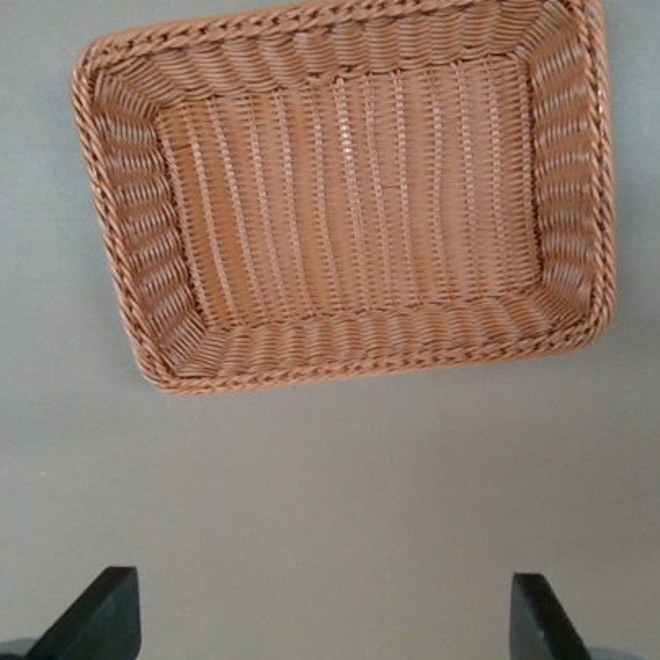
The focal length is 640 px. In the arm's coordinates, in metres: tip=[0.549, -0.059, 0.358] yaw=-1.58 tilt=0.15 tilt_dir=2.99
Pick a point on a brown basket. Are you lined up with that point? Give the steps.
Brown basket: at (566, 165)
Going straight down, the gripper lands at: (360, 351)
Error right in the picture ~ 0.147 m
Error up in the picture ~ 0.128 m
Picture right, in the arm's axes = (cos(yaw), sin(yaw)) = (cos(-1.58), sin(-1.58)) = (-0.009, -1.000)
Picture up, in the arm's axes = (-sin(yaw), cos(yaw)) = (1.000, -0.009)
Move = error right * picture right + error up * picture up = 0.147 * (-0.009, -1.000) + 0.128 * (1.000, -0.009) = (0.127, -0.148) m
Target = tip + move = (0.549, -0.059) + (0.127, -0.148) = (0.676, -0.207) m
Length of the move = sqrt(0.127**2 + (-0.148)**2) = 0.195 m
Lined up (within 0.02 m)? 0.195 >= 0.02, so no
